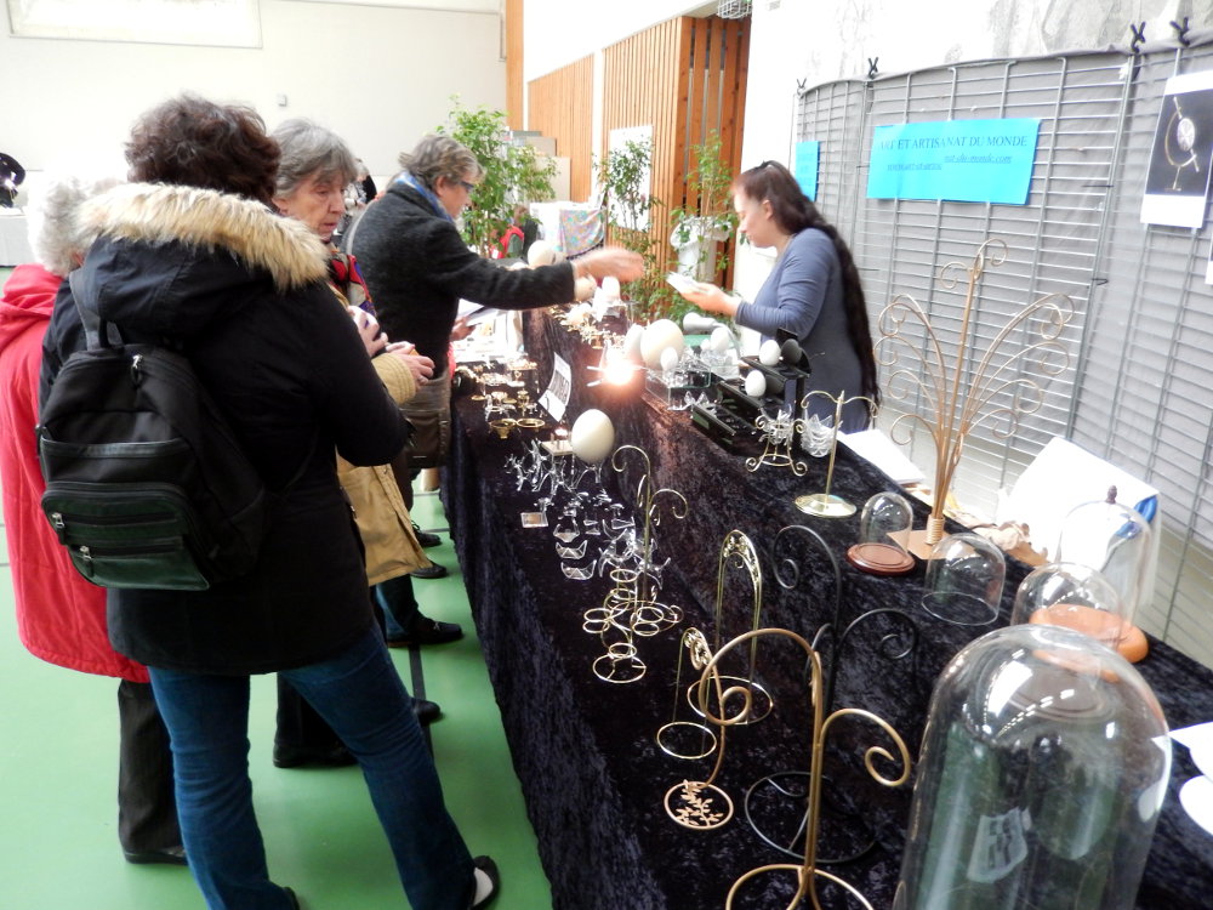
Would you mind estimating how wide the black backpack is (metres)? 0.24 m
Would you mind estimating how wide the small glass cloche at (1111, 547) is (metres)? 0.13 m
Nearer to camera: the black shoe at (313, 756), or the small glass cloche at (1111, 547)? the small glass cloche
